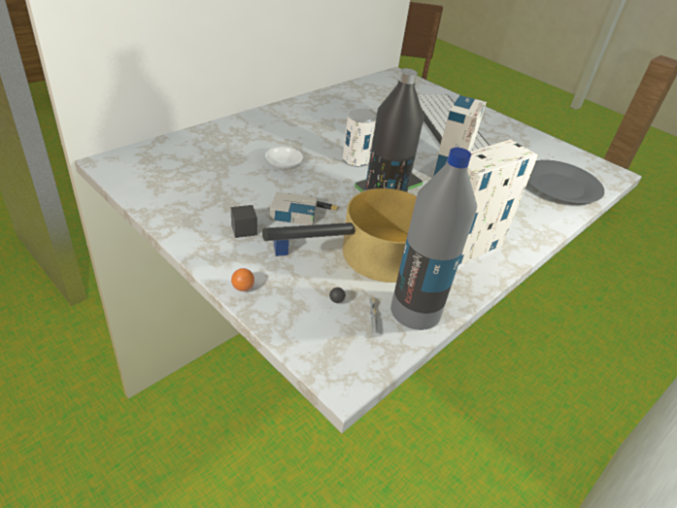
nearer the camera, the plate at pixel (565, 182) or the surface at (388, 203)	surface at (388, 203)
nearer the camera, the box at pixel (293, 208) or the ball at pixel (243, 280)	ball
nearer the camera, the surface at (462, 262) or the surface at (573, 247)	surface at (462, 262)
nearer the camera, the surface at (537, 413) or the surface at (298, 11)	surface at (298, 11)
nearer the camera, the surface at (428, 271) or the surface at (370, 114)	surface at (428, 271)
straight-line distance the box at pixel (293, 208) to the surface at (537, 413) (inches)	51
